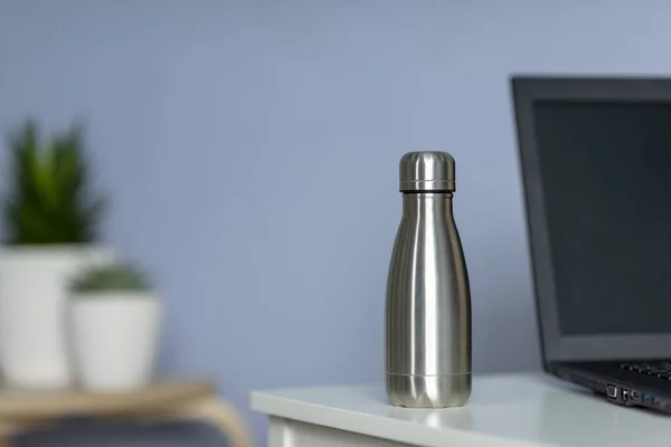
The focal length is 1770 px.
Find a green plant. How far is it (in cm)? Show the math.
Pixel: (111, 279)
Endpoints: (72, 281), (145, 277)
Apparent size = sqrt((145 - 72)^2 + (281 - 277)^2) = 73 px
Actual size: about 9.4 cm
Depth = focal length * actual size / apparent size = 1770 * 9.4 / 73 = 227.9 cm
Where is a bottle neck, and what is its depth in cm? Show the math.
Pixel: (427, 203)
Endpoints: (403, 203), (451, 203)
Apparent size = 451 - 403 = 48 px
Actual size: about 3.9 cm
Depth = focal length * actual size / apparent size = 1770 * 3.9 / 48 = 143.8 cm
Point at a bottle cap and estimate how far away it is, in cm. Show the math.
Pixel: (427, 172)
Endpoints: (400, 172), (453, 172)
Apparent size = 453 - 400 = 53 px
Actual size: about 4.3 cm
Depth = focal length * actual size / apparent size = 1770 * 4.3 / 53 = 143.6 cm
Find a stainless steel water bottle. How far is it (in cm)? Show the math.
Pixel: (428, 291)
Endpoints: (426, 152), (431, 407)
Apparent size = sqrt((431 - 426)^2 + (407 - 152)^2) = 255 px
Actual size: about 20.7 cm
Depth = focal length * actual size / apparent size = 1770 * 20.7 / 255 = 143.7 cm
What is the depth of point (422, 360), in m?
1.42
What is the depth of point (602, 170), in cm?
163.1
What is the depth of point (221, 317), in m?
2.38
